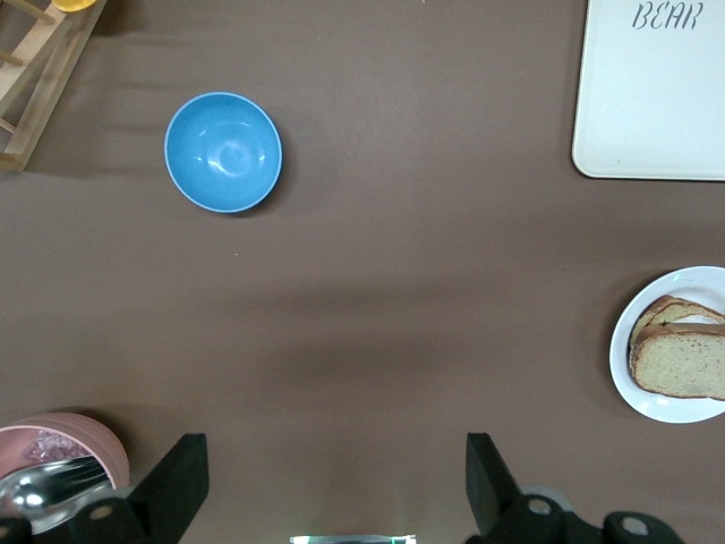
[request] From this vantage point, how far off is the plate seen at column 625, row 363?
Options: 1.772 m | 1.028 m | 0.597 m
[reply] 0.597 m
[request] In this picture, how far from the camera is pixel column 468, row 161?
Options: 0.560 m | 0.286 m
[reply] 0.560 m
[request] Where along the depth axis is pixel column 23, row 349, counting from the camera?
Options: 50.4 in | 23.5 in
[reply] 23.5 in
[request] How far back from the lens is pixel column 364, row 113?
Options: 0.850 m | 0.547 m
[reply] 0.547 m
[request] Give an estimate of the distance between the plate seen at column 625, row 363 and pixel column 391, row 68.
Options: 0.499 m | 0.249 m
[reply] 0.499 m
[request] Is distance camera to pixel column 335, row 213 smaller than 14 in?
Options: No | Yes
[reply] No
